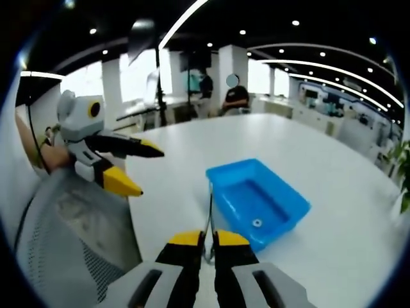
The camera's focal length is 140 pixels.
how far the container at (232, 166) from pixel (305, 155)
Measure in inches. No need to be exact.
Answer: I'd say 14 inches.
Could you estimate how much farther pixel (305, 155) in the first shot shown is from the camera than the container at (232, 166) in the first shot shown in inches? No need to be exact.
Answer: Just about 5 inches.
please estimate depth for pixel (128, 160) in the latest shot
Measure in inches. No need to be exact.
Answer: 16 inches from the camera.
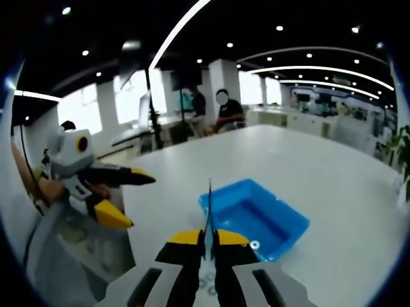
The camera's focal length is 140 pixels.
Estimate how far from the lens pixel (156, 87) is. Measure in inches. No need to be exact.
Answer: 133 inches.
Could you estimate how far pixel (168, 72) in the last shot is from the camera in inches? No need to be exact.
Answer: About 132 inches.
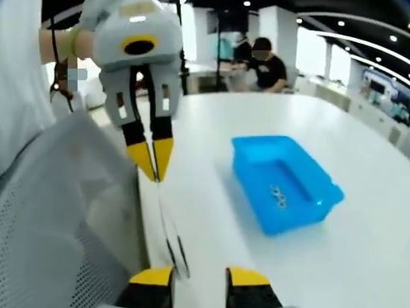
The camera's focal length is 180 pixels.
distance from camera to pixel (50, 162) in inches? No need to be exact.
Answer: Somewhere near 6 inches.
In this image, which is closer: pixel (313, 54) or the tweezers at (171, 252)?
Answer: Pretty sure it's the tweezers at (171, 252).
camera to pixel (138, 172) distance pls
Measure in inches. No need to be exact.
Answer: 12 inches from the camera.
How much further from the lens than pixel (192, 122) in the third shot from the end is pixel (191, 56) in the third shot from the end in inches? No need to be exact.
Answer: My estimate is 26 inches.
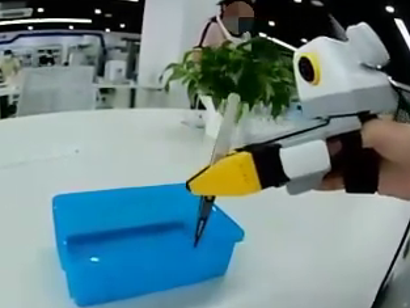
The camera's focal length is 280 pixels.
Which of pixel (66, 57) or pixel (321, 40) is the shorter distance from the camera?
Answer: pixel (321, 40)
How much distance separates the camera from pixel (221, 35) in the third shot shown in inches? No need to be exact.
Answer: It's roughly 65 inches from the lens.
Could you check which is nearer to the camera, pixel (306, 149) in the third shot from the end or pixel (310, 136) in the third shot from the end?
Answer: It looks like pixel (306, 149) in the third shot from the end is nearer.
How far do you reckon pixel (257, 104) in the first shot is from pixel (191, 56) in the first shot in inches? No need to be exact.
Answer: Close to 78 inches.
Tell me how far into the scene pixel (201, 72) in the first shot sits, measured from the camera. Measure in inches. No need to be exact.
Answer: Approximately 68 inches.
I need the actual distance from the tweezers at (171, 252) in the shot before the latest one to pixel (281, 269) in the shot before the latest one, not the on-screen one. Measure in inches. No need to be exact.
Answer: Approximately 5 inches.
